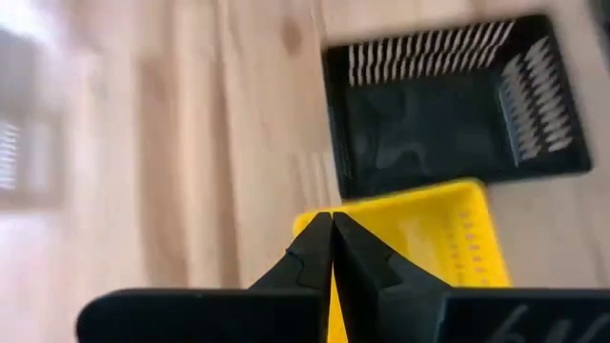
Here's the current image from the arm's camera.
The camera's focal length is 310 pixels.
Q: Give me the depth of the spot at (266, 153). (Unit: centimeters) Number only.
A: 27.7
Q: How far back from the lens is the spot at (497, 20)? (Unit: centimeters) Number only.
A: 23.9
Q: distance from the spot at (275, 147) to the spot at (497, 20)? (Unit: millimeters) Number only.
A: 204
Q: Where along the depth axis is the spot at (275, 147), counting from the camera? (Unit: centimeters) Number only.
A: 27.7
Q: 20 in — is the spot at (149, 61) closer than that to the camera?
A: yep
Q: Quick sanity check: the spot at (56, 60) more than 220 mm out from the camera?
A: yep
